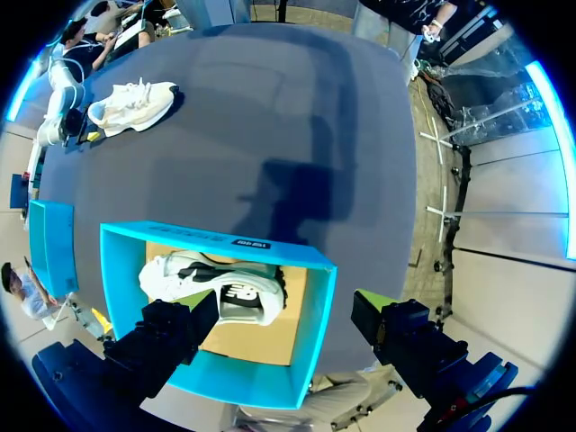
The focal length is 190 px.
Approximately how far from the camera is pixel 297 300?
0.352 m

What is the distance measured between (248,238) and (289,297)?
0.460 feet

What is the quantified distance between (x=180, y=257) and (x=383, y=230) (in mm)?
404

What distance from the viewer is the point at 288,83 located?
0.352m

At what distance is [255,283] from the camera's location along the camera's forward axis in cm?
27.3

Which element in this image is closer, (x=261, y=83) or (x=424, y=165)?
(x=261, y=83)

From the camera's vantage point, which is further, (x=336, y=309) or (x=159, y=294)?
(x=336, y=309)

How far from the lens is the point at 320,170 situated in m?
0.357

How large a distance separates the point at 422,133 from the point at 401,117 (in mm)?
1233

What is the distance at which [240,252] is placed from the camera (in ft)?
0.704

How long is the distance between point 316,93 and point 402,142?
23.4 centimetres

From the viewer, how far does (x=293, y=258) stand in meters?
0.225

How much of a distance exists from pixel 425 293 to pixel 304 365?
1518mm

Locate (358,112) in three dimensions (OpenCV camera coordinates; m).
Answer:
(0.163, -0.243, 0.360)

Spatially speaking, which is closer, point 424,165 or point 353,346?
point 353,346

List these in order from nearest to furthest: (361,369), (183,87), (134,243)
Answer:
(134,243) < (183,87) < (361,369)

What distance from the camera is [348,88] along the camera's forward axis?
1.178ft

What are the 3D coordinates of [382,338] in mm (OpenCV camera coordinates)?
(48, 60, 74)

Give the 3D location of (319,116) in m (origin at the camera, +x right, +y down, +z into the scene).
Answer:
(0.070, -0.219, 0.356)

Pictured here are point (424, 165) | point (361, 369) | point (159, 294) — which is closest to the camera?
point (159, 294)

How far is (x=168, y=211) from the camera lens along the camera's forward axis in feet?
1.127

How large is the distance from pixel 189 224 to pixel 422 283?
1.616m

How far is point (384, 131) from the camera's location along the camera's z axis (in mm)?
364
